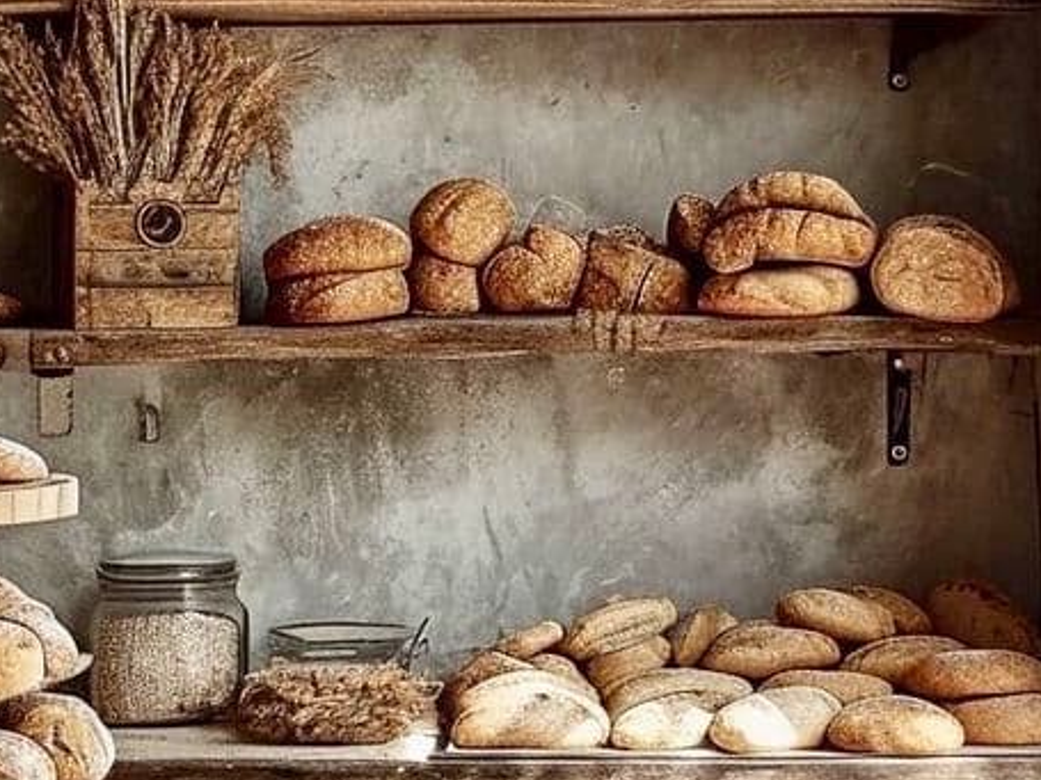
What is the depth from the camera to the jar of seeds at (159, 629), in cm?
368.4
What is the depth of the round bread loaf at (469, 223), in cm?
370.5
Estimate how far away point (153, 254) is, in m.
3.672
